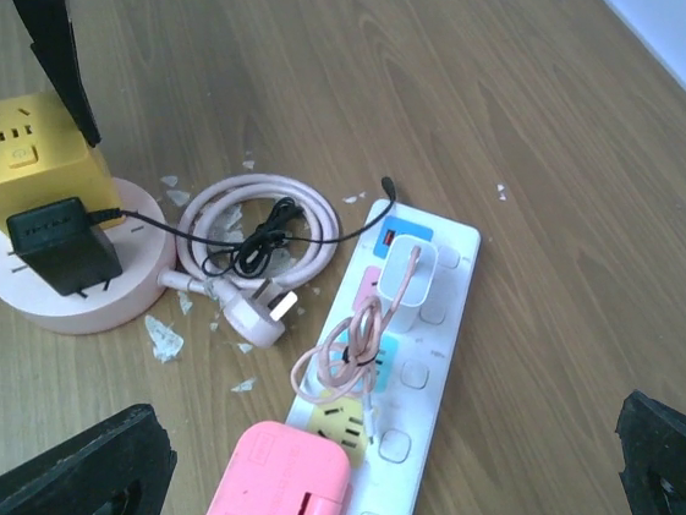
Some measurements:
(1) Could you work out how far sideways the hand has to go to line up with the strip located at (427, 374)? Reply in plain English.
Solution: That's 2.0 cm to the right.
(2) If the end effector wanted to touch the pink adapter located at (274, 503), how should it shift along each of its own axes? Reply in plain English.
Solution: Roughly 5.5 cm to the left, 12.4 cm down and 7.7 cm forward.
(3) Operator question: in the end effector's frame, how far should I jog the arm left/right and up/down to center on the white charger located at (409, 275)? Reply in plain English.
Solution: To center the white charger located at (409, 275) on the tool axis, the gripper moves 0.7 cm to the right and 2.7 cm down.
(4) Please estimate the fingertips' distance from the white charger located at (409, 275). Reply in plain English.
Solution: I'd put it at 12.2 cm.
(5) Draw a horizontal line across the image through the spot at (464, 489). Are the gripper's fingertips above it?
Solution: Yes.
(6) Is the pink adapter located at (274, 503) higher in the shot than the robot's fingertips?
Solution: No.
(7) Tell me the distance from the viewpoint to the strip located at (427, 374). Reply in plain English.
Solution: Roughly 27.7 cm from the viewpoint.
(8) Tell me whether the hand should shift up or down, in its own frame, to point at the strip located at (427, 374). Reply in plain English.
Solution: In the gripper's own frame, pointing straight at the strip located at (427, 374) requires the gripper to move down.
